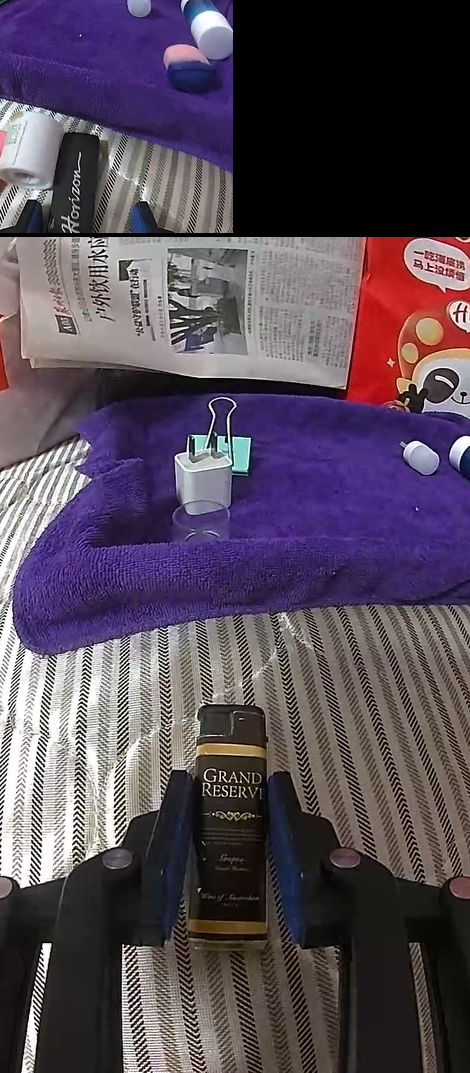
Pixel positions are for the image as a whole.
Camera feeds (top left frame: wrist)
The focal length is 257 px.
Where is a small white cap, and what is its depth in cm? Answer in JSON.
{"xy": [139, 3], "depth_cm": 21.7}
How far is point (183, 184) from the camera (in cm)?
13.4
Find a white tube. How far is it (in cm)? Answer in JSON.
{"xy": [32, 150], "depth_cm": 11.6}
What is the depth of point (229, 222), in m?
0.121
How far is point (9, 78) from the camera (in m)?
0.140
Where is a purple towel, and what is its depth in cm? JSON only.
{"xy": [74, 38], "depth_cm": 20.2}
